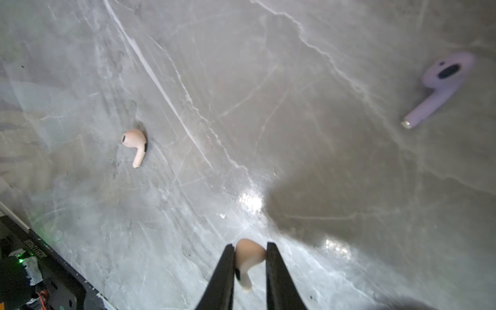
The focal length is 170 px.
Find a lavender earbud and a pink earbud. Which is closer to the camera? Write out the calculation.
Lavender earbud: at (445, 76), depth ≈ 7.4 cm
Pink earbud: at (133, 138), depth ≈ 14.2 cm
Comparison: 7.4 < 14.2
Closer: lavender earbud
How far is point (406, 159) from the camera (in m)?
0.092
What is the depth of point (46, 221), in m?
0.232
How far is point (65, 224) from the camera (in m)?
0.217
